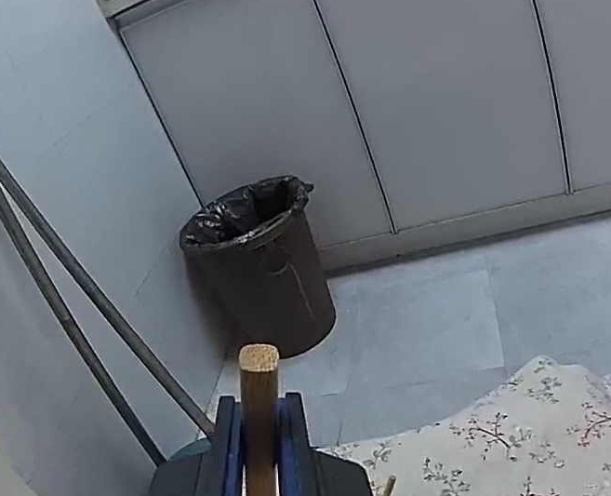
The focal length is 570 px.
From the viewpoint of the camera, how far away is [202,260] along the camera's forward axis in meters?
1.072

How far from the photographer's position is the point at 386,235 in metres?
1.275

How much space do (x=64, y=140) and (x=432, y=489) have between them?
2.457 ft

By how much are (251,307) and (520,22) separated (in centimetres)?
76.0

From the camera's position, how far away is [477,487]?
18.66 inches

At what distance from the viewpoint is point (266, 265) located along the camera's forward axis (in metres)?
1.050

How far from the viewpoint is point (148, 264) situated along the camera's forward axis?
1.030 metres

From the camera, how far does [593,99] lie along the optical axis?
103.0 cm

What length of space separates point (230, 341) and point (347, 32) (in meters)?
0.705

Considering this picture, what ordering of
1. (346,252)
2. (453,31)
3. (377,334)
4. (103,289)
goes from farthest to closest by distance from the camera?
1. (346,252)
2. (377,334)
3. (453,31)
4. (103,289)

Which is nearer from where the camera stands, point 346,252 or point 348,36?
point 348,36

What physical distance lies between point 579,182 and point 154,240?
2.933 ft

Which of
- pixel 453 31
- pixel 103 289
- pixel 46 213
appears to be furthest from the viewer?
pixel 453 31

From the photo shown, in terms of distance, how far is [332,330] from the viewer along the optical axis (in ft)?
3.920

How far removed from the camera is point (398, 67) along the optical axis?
106.1cm

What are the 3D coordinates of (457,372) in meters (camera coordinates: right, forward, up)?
(0.272, 0.979, -0.218)

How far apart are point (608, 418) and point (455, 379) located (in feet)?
1.615

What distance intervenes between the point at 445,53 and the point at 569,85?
0.260m

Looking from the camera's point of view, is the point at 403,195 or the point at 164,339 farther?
the point at 403,195

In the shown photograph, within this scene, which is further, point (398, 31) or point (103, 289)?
point (398, 31)

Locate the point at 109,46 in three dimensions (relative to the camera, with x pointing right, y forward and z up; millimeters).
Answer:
(-383, 1045, 405)

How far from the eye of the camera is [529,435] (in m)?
0.492

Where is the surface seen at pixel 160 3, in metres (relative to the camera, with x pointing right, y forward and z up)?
(-0.281, 1.044, 0.491)
